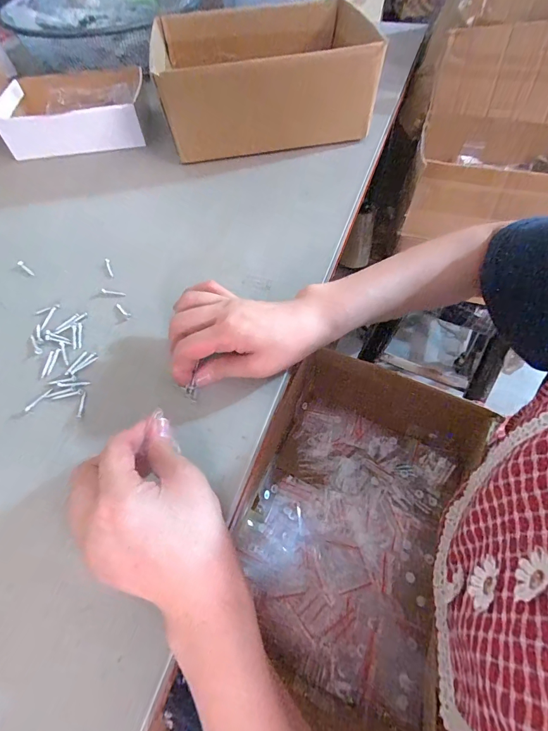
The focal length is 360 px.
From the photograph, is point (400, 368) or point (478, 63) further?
point (400, 368)

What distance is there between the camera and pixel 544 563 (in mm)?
196

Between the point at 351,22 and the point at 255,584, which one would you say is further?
the point at 351,22

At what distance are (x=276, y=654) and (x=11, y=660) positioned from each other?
246 millimetres

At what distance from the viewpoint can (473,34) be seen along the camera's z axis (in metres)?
0.567

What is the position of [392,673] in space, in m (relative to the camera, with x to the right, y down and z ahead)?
(0.115, 0.300, 0.376)

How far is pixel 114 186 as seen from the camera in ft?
1.660

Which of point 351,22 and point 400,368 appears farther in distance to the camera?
point 400,368

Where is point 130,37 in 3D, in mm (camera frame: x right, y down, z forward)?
(-275, -628, 632)

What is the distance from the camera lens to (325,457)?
50.0 cm

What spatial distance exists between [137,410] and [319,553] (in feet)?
0.892

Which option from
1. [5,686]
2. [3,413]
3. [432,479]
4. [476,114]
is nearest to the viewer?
[5,686]

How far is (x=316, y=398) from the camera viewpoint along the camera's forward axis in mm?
528

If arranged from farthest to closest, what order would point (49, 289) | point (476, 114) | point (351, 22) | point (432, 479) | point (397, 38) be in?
point (397, 38), point (476, 114), point (351, 22), point (432, 479), point (49, 289)

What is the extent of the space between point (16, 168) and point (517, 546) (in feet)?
2.526

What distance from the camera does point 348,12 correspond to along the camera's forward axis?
1.836ft

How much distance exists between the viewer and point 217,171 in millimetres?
518

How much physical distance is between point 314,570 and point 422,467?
18.8cm

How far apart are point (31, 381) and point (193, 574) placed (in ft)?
0.847

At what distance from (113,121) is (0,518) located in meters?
0.566

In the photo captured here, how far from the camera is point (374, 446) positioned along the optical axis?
0.503 m

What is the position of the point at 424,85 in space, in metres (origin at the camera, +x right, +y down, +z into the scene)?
(0.298, -0.555, 0.681)

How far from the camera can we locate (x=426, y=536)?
445 mm
